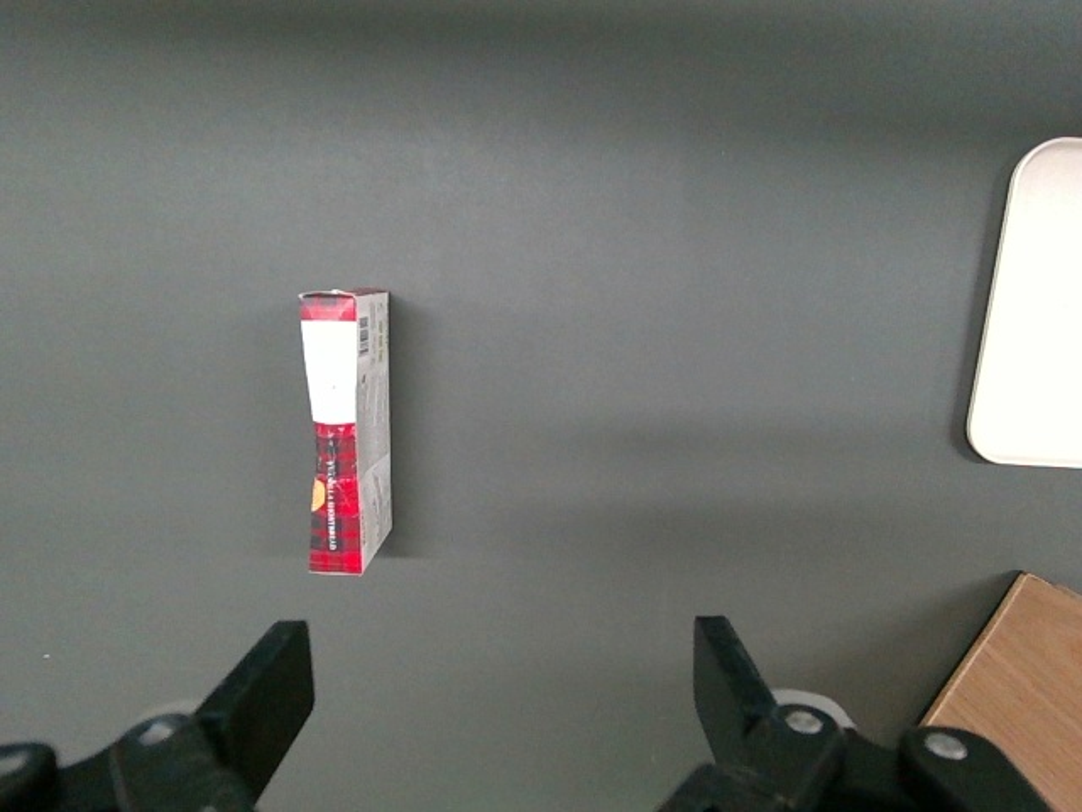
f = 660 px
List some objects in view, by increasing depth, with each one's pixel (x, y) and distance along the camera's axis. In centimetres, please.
red white box: [345, 334]; 42.9 cm
brown wooden block: [1018, 687]; 52.7 cm
white tray: [1027, 403]; 53.9 cm

